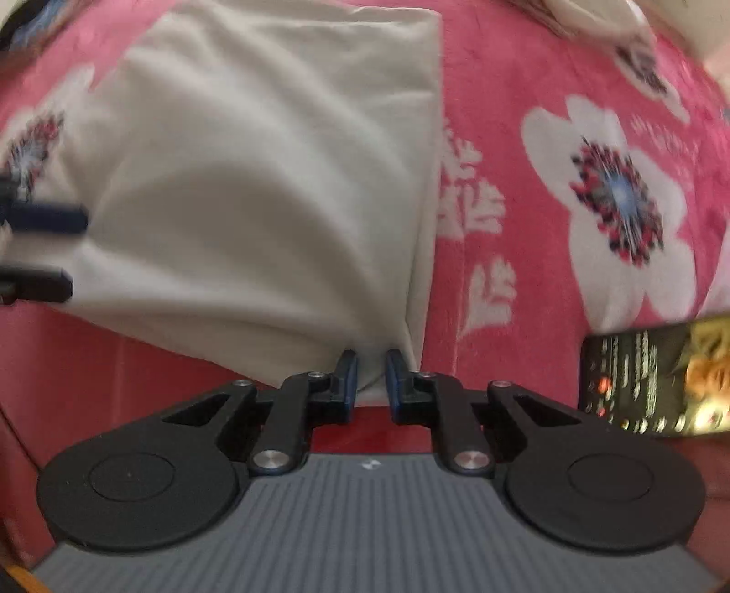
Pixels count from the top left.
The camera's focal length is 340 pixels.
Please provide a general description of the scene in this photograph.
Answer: A folded, pale piece of fabric lies on a pink surface decorated with large white flowers. A dark gripper with a grey ribbed base extends from the bottom of the view, and two more dark finger-like tips are visible at the left edge. A dark device with a lit screen lies at the right.
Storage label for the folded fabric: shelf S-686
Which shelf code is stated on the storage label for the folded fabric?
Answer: Shelf S-686
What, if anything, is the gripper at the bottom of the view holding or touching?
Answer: Its fingertips are at the near edge of the pale folded fabric, but it is not clear whether they are touching it.
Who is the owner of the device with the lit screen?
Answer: The photograph does not show who owns the device.
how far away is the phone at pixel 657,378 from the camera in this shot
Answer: 5.7 inches.
